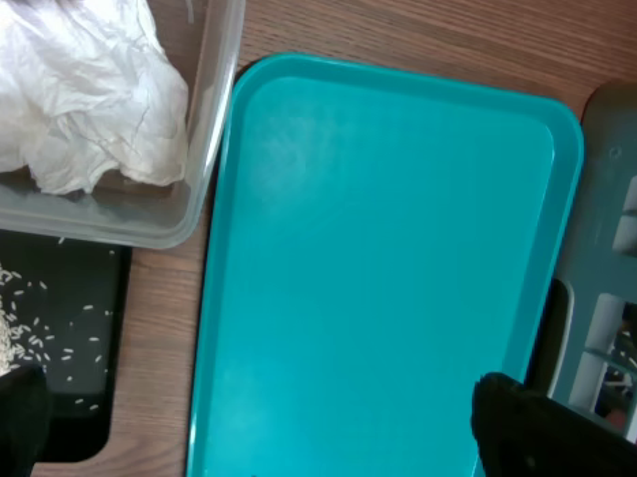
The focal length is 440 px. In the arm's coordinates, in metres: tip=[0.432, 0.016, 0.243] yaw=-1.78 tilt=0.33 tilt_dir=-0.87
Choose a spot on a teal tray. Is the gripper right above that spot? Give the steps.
Teal tray: pixel (400, 172)
Going straight down, the gripper lands at: (193, 215)
Offset right in the image ≈ 0.164 m
Offset up in the image ≈ 0.033 m
Image right, in the arm's axes = (cos(yaw), sin(yaw)) = (cos(-1.78), sin(-1.78)) = (-0.208, -0.978)
Image up, in the arm's axes = (-sin(yaw), cos(yaw)) = (0.978, -0.208)
Move = offset right × image right + offset up × image up = 0.164 × (-0.208, -0.978) + 0.033 × (0.978, -0.208) = (-0.002, -0.167) m
Target = tip + move = (0.432, 0.016) + (-0.002, -0.167) = (0.430, -0.151) m
Length of the move = √((-0.002)² + (-0.167)²) = 0.167 m
Lined up (within 0.02 m)? 0.167 ≥ 0.02, so no
